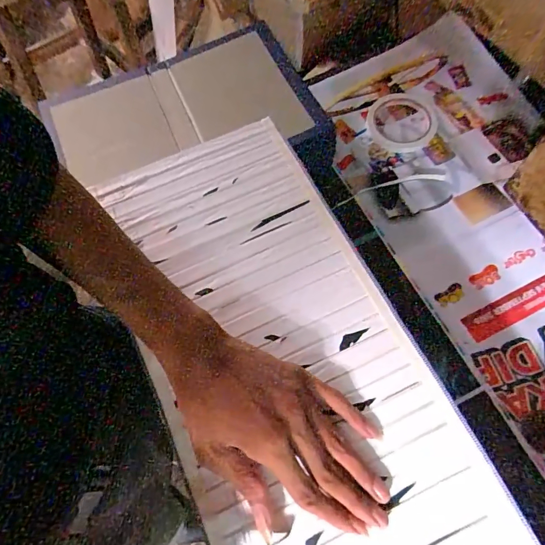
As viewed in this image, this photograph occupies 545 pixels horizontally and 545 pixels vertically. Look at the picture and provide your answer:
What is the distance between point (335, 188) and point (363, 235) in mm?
74

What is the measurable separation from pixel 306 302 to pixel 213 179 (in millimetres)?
153

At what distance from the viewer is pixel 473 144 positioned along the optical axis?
0.534 m

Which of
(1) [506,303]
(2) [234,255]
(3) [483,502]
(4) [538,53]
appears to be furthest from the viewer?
(4) [538,53]

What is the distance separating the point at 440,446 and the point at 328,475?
89mm

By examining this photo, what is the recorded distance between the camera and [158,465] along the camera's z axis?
11.35 inches

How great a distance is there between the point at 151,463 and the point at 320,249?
8.42 inches

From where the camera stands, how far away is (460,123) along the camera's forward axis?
0.546 m

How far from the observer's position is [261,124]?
39.4 centimetres

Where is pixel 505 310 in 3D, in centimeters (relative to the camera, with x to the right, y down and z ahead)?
(27.1, 4.4, 45.3)

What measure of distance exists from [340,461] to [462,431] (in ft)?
0.316

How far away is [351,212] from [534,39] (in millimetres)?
314

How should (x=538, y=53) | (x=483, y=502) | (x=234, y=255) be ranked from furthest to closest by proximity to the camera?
(x=538, y=53), (x=234, y=255), (x=483, y=502)

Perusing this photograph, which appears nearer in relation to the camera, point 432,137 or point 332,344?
point 332,344

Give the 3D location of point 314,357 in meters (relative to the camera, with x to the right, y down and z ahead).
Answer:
(0.033, 0.068, 0.310)

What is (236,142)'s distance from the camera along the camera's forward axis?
39.2 cm

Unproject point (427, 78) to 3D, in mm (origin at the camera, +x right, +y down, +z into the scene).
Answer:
(225, -281, 565)

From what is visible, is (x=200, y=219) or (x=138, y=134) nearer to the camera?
(x=200, y=219)

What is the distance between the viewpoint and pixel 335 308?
1.052ft

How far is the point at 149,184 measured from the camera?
38.2 cm

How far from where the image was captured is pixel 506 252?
473 millimetres

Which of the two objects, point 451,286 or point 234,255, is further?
point 451,286

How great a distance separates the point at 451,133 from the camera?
540mm
